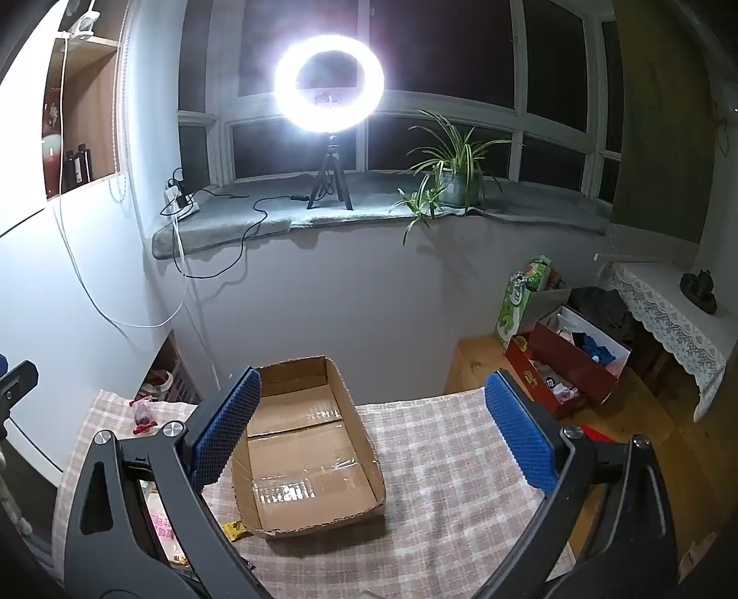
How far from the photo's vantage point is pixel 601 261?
32.82 inches

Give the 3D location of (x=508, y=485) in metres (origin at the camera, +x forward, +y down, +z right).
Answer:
(0.291, 0.270, 0.190)

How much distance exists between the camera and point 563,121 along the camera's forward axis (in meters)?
1.24

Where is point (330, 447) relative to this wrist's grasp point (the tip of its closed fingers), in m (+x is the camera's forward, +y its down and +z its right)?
(0.231, 0.187, -0.058)

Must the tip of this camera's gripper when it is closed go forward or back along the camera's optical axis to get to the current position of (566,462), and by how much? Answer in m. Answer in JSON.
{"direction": "back", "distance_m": 0.075}

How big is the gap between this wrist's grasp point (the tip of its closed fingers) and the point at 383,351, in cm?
80.2

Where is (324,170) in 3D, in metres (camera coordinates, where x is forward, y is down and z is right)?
(0.694, -0.317, -0.120)

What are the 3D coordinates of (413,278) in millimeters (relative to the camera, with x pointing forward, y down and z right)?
(794, -34, 119)

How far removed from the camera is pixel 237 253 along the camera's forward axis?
0.69 meters

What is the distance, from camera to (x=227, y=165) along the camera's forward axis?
119.3 cm

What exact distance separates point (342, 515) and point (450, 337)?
73.9 cm

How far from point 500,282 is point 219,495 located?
0.90 metres

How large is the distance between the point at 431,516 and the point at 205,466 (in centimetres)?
33.3

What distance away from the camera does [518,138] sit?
1294 mm

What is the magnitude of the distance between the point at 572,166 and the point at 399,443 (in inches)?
78.23

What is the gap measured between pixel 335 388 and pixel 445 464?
208 millimetres

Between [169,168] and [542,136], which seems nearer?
[169,168]

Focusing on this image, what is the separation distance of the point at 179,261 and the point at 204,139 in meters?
0.79

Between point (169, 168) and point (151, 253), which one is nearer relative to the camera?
point (151, 253)

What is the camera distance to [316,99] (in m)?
0.62

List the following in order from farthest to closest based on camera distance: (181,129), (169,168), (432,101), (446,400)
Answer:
(432,101), (181,129), (169,168), (446,400)

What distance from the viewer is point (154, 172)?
62.4cm

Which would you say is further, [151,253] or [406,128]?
[406,128]

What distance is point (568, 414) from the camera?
60.8 centimetres

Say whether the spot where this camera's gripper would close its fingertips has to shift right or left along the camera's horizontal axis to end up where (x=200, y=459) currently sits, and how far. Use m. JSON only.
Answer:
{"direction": "left", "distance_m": 0.049}

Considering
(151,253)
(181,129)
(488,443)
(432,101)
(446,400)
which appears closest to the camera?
(488,443)

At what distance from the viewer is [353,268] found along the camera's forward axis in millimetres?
753
